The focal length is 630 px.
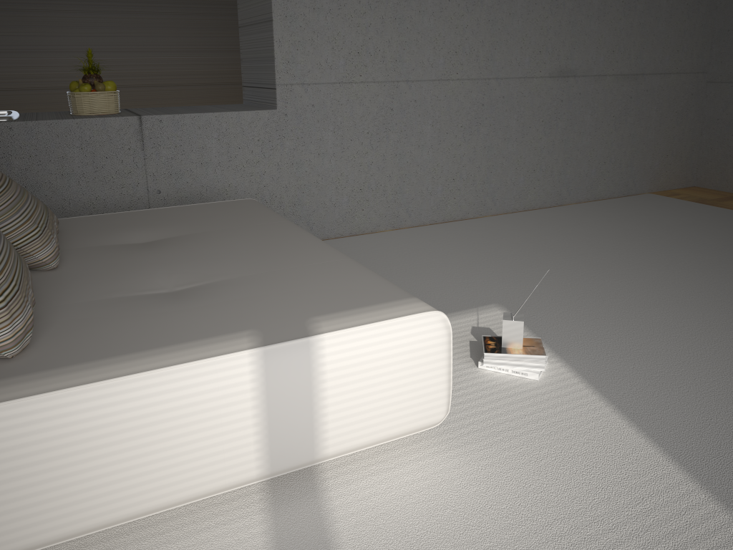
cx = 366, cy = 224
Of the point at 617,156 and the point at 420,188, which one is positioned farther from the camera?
the point at 617,156

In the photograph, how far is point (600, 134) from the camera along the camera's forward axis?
19.7 ft

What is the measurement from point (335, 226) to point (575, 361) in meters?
2.47

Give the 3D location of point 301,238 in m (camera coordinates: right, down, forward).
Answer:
(-0.31, 0.07, 3.00)

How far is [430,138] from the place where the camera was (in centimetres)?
516

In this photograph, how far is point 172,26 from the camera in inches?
312

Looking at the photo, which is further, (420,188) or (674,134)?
(674,134)

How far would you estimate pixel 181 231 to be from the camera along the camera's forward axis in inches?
125

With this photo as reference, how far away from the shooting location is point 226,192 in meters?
4.50

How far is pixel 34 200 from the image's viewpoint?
2823 millimetres

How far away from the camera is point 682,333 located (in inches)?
124

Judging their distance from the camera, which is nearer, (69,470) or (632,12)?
(69,470)

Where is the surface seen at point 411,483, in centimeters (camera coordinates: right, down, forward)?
(15, 84, 205)

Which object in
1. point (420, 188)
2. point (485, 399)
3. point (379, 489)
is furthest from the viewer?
point (420, 188)

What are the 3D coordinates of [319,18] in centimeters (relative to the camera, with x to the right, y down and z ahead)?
(-34, -147, 453)

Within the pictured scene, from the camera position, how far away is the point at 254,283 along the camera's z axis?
7.87 ft

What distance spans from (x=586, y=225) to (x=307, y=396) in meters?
3.89

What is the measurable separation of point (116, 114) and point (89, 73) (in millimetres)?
341

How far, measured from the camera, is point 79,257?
9.05 feet

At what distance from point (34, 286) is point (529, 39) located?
14.4 ft

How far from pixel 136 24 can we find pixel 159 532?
7112mm

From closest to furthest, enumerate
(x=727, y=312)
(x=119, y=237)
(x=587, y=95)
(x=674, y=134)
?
(x=119, y=237) → (x=727, y=312) → (x=587, y=95) → (x=674, y=134)

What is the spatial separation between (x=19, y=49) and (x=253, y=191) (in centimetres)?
449
